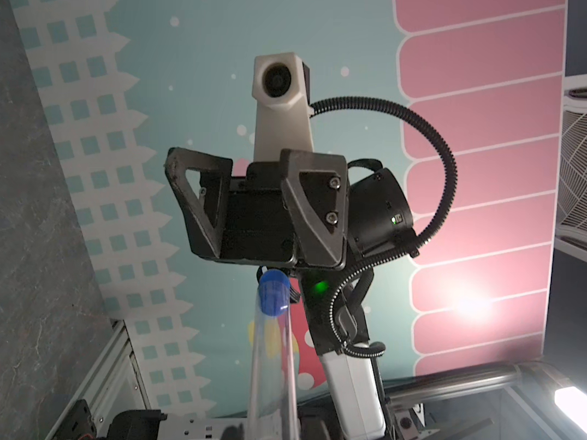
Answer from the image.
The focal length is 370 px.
From the camera's point of view, which is nearer: point 526,144 or point 189,56?
[A] point 189,56
[B] point 526,144
Answer:
A
i need the depth for point 178,423
[A] 32.1 cm
[B] 48.1 cm
[C] 21.4 cm
[D] 72.1 cm
Answer:
B
How far away from the viewer does point 136,51 sit?
[A] 63.8 cm
[B] 30.5 cm
Answer:
A
Report the depth value at point 430,190.
[A] 31.5 cm
[B] 48.7 cm
[C] 20.4 cm
[D] 75.3 cm
Answer:
D
please estimate depth for point 114,155
[A] 67.0 cm
[B] 45.6 cm
[C] 31.0 cm
[D] 21.1 cm
Answer:
A
Roughly how far is point 189,56 from point 136,51 in the actual scene?
[A] 5.1 cm
[B] 9.1 cm
Answer:
B
